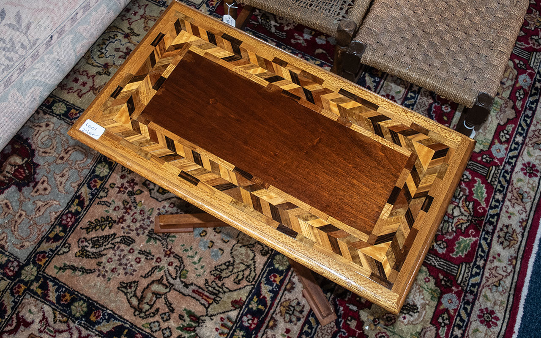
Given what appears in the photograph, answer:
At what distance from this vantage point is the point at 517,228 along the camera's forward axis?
179 centimetres

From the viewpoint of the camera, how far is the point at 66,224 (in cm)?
176

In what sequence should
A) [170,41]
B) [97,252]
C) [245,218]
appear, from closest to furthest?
[245,218]
[170,41]
[97,252]

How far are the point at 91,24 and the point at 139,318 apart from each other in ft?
4.10

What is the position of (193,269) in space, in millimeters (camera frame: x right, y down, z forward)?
(-303, 398, 1713)

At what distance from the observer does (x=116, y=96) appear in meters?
1.33

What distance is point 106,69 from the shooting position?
2029 millimetres

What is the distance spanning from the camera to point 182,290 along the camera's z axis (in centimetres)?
168

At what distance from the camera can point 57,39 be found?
177 centimetres

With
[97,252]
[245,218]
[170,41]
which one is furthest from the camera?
[97,252]

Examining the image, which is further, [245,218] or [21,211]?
[21,211]

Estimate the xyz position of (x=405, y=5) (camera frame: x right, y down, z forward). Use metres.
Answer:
(0.51, -0.62, 1.63)

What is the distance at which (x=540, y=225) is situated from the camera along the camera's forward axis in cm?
180

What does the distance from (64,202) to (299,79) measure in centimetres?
112

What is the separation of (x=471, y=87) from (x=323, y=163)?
650mm

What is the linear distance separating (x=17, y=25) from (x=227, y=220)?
118 centimetres

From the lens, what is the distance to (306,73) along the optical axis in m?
1.39

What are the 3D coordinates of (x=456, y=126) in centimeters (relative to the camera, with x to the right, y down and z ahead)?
(77, -17, 179)

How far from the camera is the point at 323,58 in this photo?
6.79ft

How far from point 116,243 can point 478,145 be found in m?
1.61

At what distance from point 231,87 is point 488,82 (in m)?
0.90

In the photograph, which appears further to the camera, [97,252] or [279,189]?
[97,252]

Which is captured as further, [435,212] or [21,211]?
[21,211]
